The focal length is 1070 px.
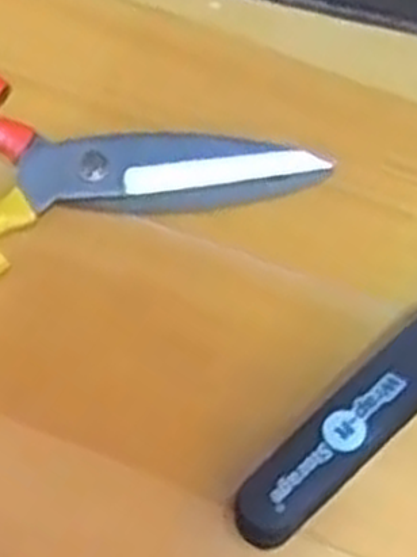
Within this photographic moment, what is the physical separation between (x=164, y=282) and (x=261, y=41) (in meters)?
0.109

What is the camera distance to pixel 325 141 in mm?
410

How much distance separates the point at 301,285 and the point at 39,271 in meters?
0.090

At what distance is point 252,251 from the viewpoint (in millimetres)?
379

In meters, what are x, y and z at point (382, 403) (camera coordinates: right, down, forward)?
(0.055, 0.040, 0.345)

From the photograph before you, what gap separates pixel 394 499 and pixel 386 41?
0.563 feet

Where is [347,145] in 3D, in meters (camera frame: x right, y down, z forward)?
(0.050, -0.048, 0.409)

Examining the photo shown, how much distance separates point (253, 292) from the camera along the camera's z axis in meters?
0.374

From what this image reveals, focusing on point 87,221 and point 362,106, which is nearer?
point 87,221

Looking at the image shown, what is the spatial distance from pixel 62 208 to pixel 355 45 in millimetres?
129

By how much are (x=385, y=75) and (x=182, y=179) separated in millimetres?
95

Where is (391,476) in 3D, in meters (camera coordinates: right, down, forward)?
(0.060, 0.065, 0.357)

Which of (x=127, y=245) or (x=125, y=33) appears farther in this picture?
(x=125, y=33)

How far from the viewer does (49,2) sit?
0.416 meters

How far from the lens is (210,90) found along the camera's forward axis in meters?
0.417

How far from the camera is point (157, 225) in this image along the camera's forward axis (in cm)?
37.8

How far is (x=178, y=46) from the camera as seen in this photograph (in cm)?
42.2

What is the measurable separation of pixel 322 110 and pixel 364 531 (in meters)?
0.159

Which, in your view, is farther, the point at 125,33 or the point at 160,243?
the point at 125,33

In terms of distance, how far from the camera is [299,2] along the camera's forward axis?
1.362 ft

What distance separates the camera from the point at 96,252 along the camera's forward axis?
0.374m
